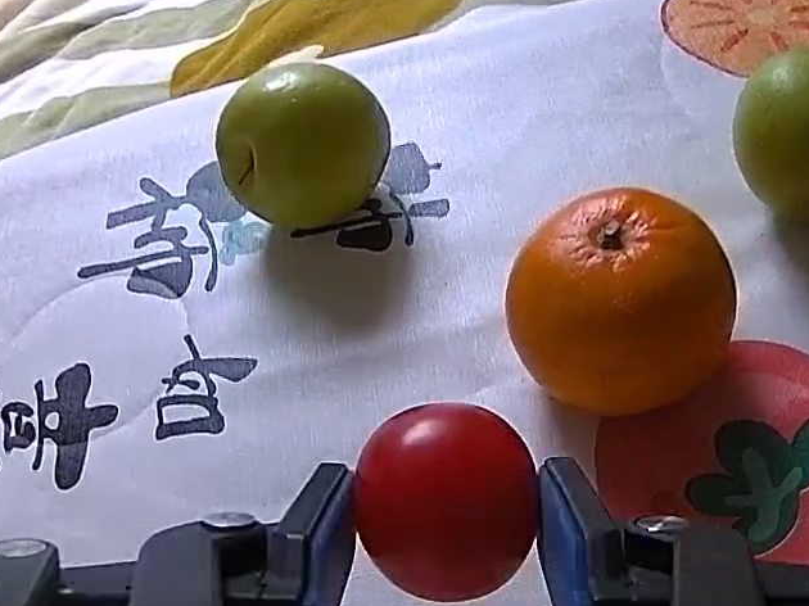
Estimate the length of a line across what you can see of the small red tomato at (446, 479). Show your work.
Real size ≈ 3.2 cm
Edges: (446, 402), (446, 602)
Apparent size = 602 - 402 = 200 px
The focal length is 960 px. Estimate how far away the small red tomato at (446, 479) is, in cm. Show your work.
Depth = focal length · real size / apparent size = 960 · 3.2 / 200 = 15.4 cm
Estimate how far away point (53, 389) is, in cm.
28.5
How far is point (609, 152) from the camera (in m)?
0.318
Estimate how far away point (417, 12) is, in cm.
74.0
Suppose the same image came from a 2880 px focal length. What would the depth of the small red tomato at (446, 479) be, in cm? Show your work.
Depth = focal length · real size / apparent size = 2880 · 3.2 / 200 = 46.1 cm
